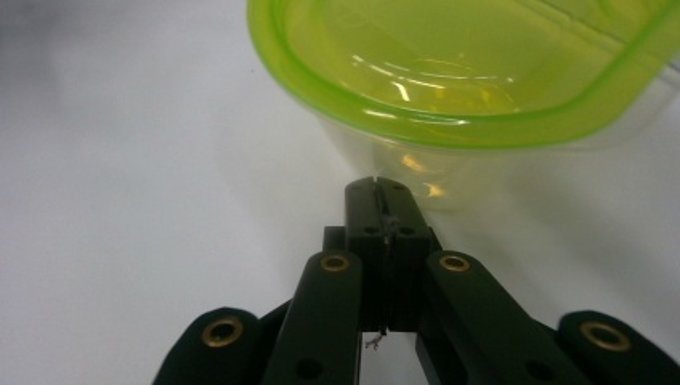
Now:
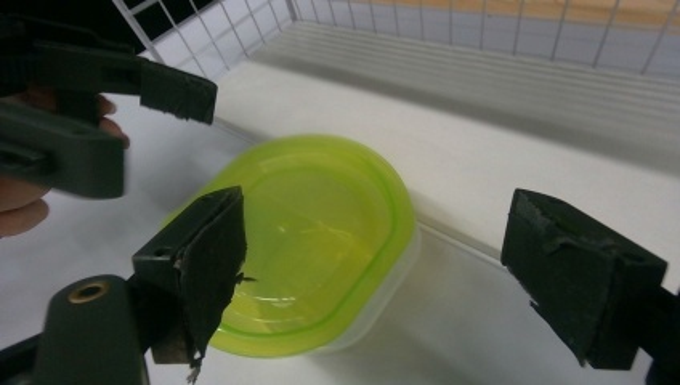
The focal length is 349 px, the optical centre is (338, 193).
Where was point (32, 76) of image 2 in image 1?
out of view
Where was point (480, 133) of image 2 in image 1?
out of view
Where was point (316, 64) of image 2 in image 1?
out of view
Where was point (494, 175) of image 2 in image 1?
out of view
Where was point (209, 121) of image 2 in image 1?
out of view
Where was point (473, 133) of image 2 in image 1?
out of view
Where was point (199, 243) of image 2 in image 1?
on the gripper
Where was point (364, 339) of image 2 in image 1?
[512, 154]
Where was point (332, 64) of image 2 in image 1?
out of view
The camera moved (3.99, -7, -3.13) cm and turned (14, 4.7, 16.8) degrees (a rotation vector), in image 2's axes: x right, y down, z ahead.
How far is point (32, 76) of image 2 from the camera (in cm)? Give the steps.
Same point in image 1: out of view, so can't triangulate
Depth ≈ 16.1 cm
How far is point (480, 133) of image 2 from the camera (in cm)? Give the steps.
Same point in image 1: out of view, so can't triangulate
Depth ≈ 21.4 cm
